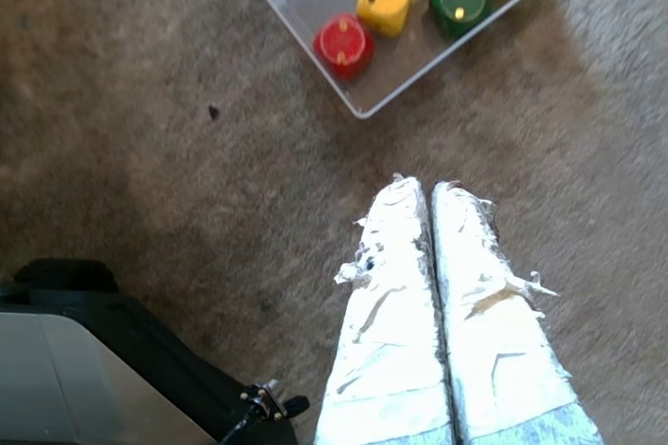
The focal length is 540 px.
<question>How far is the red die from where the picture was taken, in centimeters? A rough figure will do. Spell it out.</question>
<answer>Fifty-four centimetres.</answer>
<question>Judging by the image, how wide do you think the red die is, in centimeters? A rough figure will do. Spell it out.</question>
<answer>Five centimetres.</answer>
